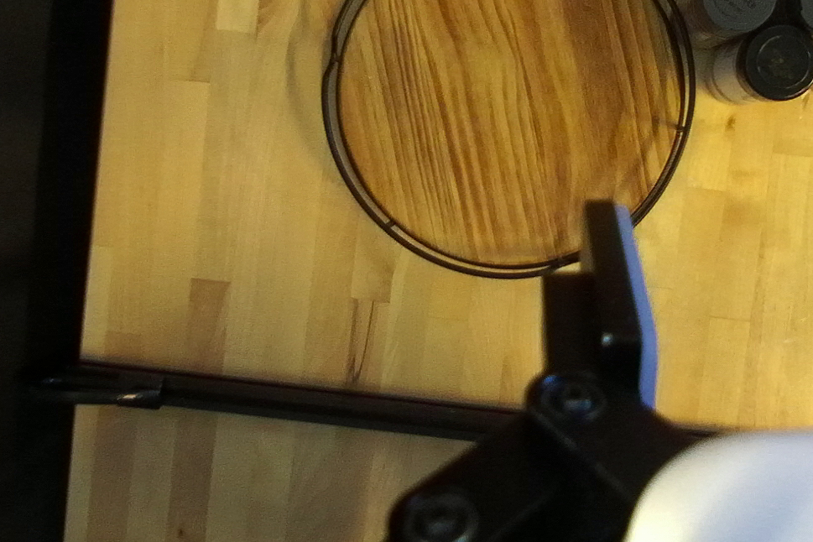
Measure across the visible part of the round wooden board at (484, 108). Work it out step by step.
Actual size ≈ 23.9 cm
Endpoints: (352, 189), (658, 2)
Size in the image = √((658 - 352)² + (189 - 2)²) = 359 px
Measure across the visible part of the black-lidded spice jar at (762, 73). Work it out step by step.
Actual size ≈ 3.9 cm
Endpoints: (760, 30), (764, 100)
Size in the image = √((764 - 760)² + (100 - 30)²) = 70 px
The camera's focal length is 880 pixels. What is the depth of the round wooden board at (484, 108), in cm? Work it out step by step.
Distance = focal length × actual size / size in the image = 880 × 23.9 / 359 = 58.6 cm
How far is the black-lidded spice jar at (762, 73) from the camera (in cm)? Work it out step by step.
Distance = focal length × actual size / size in the image = 880 × 3.9 / 70 = 49.0 cm
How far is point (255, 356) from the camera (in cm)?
62.4
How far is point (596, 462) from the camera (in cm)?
9.6
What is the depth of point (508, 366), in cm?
62.1
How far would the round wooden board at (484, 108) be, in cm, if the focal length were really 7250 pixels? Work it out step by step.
Distance = focal length × actual size / size in the image = 7250 × 23.9 / 359 = 482.7 cm
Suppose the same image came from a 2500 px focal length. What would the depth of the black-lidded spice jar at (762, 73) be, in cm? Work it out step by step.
Distance = focal length × actual size / size in the image = 2500 × 3.9 / 70 = 139.3 cm
